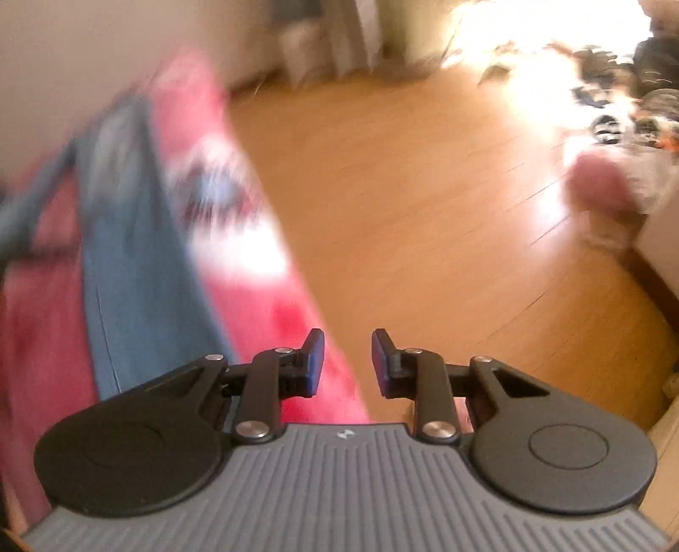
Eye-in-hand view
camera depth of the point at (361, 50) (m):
1.33
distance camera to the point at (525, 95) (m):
1.34
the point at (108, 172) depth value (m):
0.36
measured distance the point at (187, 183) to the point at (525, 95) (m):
1.76
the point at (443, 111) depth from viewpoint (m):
1.27
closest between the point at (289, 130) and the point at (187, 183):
point at (187, 183)
